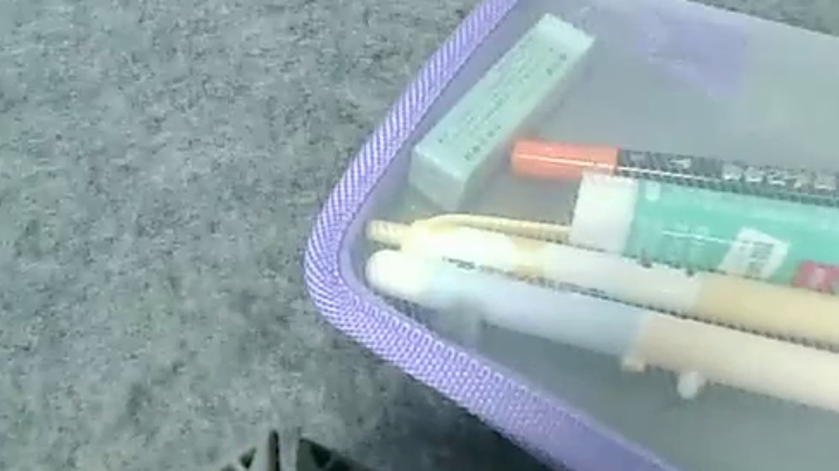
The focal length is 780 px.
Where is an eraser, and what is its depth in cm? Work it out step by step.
Location: (501, 109)
Edge pixels: (472, 88), (520, 127)
Span in the image = √((520 - 472)² + (127 - 88)²) = 62 px
Physical span ≈ 1.8 cm
Distance = focal length · physical span / span in the image = 780 · 1.8 / 62 = 22.6 cm
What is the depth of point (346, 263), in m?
0.188
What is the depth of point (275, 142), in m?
0.227
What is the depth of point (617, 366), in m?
0.184
